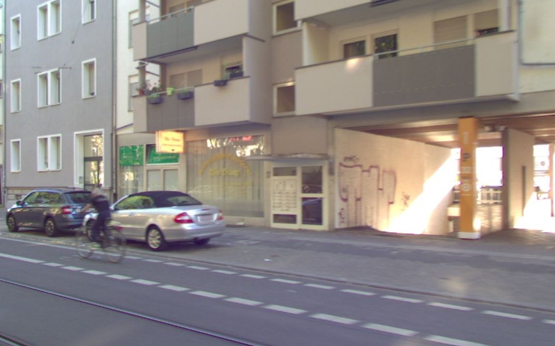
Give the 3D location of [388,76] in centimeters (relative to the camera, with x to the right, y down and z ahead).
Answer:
(285, -244, 1400)

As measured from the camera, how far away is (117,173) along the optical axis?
75.5 feet

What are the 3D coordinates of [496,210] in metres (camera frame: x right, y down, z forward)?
(6.51, 1.09, 16.36)

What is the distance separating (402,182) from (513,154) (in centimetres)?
430

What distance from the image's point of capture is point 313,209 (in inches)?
794

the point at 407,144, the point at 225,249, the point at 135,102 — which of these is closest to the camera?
the point at 225,249

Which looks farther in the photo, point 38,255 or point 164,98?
point 164,98

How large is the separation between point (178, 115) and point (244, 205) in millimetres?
3959

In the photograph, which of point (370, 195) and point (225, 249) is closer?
point (225, 249)

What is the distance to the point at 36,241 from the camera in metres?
14.0

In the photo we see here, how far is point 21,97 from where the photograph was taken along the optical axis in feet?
91.6

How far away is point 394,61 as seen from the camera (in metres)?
13.9

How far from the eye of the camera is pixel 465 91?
42.2 feet

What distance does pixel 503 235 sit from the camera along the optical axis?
47.9ft

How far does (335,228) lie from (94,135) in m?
14.9

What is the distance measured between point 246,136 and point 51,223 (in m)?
7.28

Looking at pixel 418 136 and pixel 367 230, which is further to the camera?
pixel 418 136

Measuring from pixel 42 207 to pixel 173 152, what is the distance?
21.0 feet

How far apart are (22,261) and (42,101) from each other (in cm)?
1943

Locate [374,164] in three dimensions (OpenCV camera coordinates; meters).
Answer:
(3.37, -0.28, 18.82)

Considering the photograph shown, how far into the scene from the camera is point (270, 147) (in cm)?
1802

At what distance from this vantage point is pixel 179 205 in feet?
41.2

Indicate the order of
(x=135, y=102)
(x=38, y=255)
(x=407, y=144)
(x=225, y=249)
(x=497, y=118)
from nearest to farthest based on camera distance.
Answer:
(x=38, y=255)
(x=225, y=249)
(x=497, y=118)
(x=407, y=144)
(x=135, y=102)
